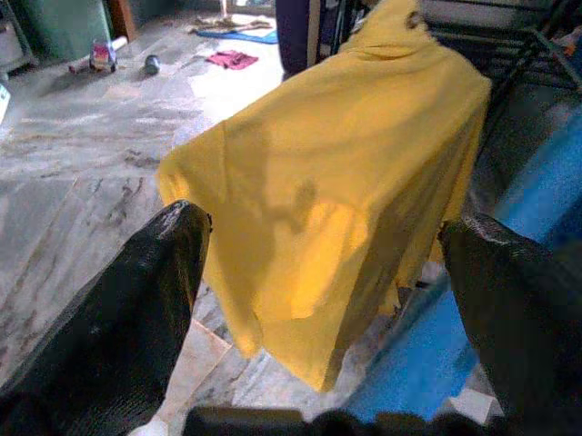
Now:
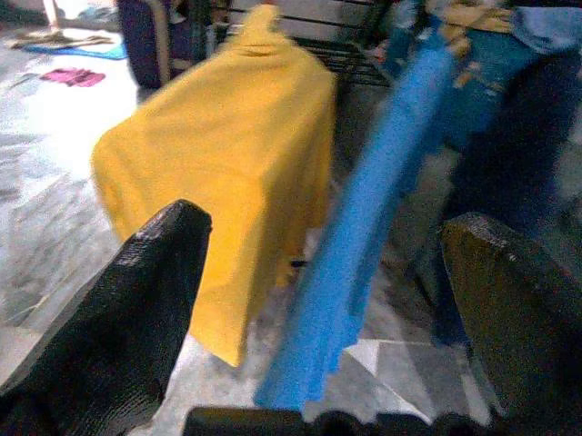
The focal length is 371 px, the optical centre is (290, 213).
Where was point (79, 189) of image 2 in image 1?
hidden
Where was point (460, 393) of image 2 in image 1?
out of view
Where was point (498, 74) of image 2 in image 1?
out of view
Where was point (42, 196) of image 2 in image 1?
hidden
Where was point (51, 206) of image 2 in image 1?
hidden
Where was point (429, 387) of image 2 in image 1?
out of view
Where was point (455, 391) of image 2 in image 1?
out of view
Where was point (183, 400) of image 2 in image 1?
hidden
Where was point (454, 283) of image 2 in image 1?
on the gripper
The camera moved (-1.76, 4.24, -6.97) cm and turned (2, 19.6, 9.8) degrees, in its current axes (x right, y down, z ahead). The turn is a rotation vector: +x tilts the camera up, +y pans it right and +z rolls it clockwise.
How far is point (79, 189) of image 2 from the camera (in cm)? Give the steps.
In image 1: hidden, so can't triangulate
Depth by eye ≈ 122.4 cm
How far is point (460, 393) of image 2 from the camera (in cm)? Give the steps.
In image 1: out of view, so can't triangulate
Depth by eye ≈ 89.7 cm
